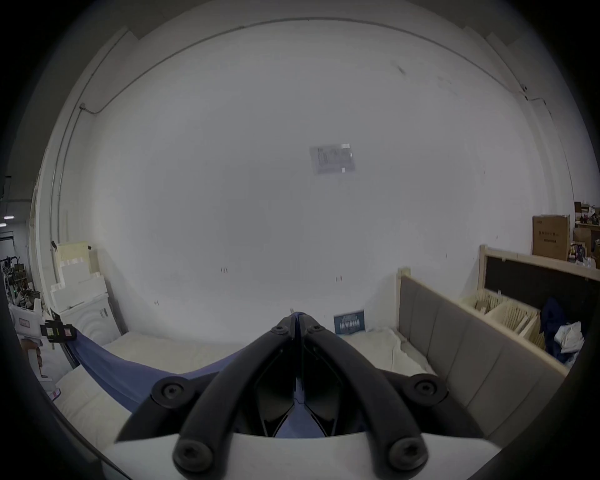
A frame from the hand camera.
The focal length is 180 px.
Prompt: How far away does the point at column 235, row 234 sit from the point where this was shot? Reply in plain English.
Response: 88.9 cm or so.

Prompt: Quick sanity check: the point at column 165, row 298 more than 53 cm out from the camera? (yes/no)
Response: Yes.

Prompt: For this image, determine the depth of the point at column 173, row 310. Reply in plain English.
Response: Maybe 92.8 cm.

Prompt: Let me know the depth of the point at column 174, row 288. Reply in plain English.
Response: Looks like 91.5 cm.

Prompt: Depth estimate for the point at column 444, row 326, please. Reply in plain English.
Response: Roughly 39.0 cm.

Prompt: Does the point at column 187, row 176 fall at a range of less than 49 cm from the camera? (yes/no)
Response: No.

